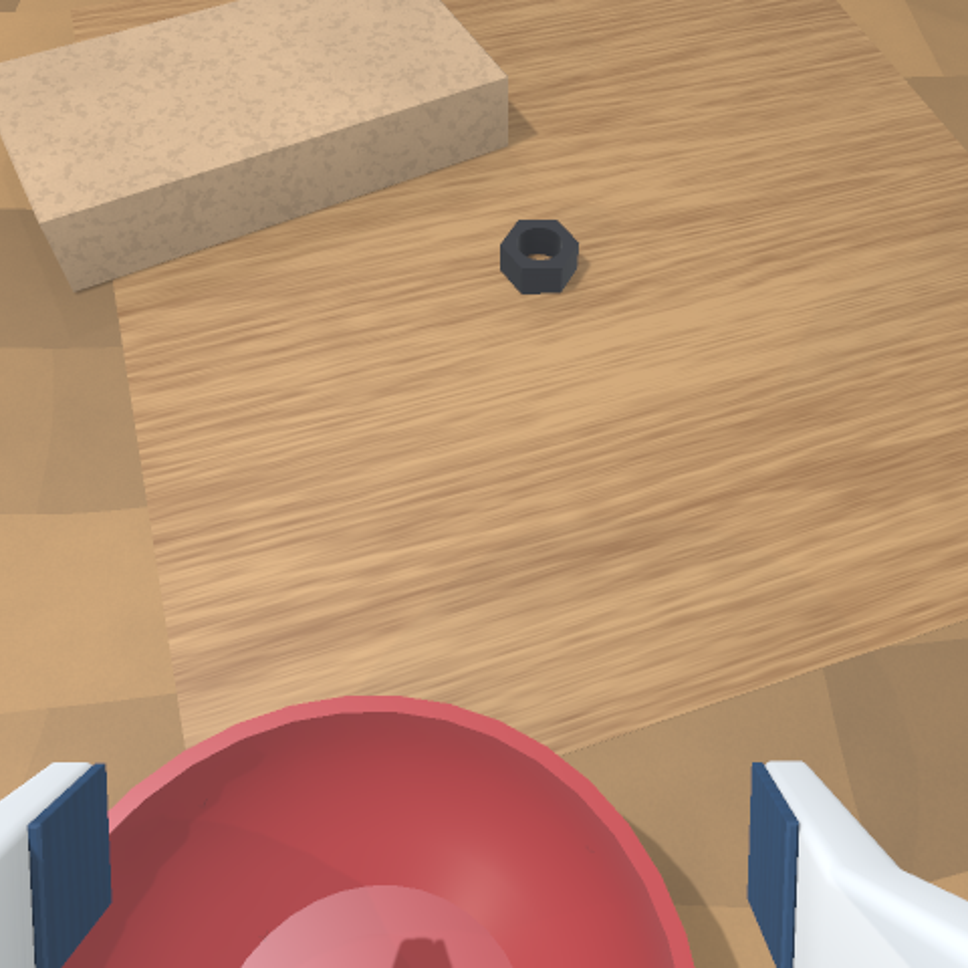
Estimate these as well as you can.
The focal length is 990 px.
(1) Before approaching the nut, how far must I move horizontally and vertically to be lined up?
Solution: Right by 17 mm and up by 87 mm
(2) Up or down, going by the wrist camera, to point the end effector at the box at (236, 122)?
Solution: Up
(3) Looking at the image, how far left or right of the fingertips is the box?
Solution: Left by 69 mm
(4) How far do I shift left or right to line up with the spot at (263, 831)?
Solution: Left by 38 mm
